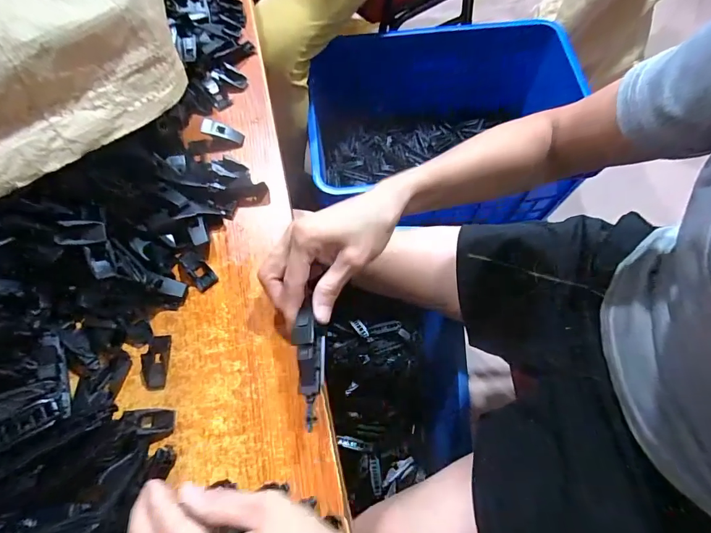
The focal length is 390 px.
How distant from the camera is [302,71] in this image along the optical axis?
2.273 feet

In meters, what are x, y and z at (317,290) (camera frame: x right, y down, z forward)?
(-0.029, 0.018, 0.295)

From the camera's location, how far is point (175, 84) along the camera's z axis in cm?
35.8

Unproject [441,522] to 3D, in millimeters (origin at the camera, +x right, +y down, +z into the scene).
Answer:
(92, 272, 412)

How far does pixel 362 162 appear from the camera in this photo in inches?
39.07

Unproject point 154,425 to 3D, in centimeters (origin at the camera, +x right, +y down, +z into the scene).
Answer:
(-15.6, 12.3, 30.2)

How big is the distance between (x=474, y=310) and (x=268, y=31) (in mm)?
536

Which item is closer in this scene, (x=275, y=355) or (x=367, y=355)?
(x=275, y=355)

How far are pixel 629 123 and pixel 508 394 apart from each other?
73.5 cm

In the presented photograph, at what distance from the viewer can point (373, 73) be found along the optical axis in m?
0.948

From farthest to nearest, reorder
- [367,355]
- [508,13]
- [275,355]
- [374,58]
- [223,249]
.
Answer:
[508,13], [374,58], [367,355], [223,249], [275,355]

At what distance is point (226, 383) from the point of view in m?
0.318

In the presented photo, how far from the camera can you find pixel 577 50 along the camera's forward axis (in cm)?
98.3

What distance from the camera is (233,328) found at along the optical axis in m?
0.335

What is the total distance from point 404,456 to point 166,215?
25.67 inches

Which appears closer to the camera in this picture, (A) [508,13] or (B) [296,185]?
(B) [296,185]

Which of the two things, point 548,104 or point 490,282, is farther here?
point 548,104

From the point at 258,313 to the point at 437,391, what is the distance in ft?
1.833

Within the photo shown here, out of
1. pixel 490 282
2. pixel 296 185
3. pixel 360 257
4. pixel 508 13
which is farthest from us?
pixel 508 13

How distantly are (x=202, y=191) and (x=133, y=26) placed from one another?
13.4 centimetres

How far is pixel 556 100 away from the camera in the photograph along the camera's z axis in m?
1.050

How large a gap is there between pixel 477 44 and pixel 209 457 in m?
1.011

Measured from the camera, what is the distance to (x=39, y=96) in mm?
271
